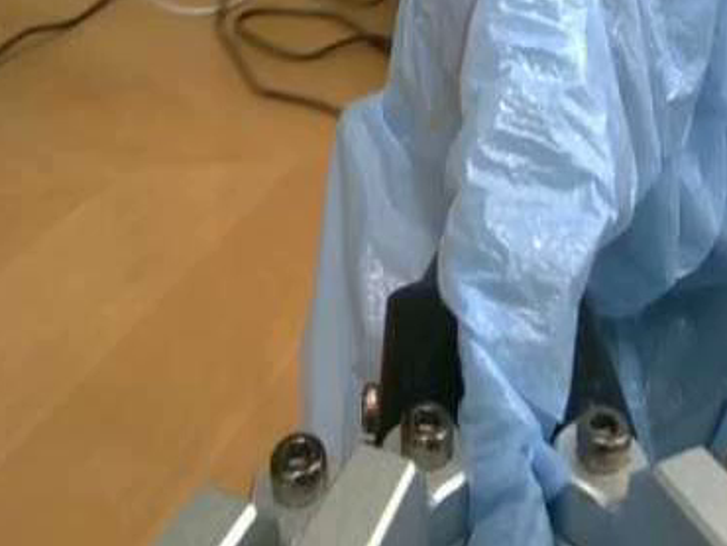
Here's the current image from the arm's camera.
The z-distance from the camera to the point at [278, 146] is 78.7 cm.
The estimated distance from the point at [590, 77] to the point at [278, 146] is 69.8 cm.
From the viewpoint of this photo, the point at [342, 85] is 86.9 cm away.
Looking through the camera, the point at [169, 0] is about 95.9 cm away.
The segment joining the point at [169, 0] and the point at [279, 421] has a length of 59.1 cm.
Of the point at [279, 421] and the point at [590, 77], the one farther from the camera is the point at [279, 421].
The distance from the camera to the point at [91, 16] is 92.0 cm.
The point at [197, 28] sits 92.0 cm from the camera.
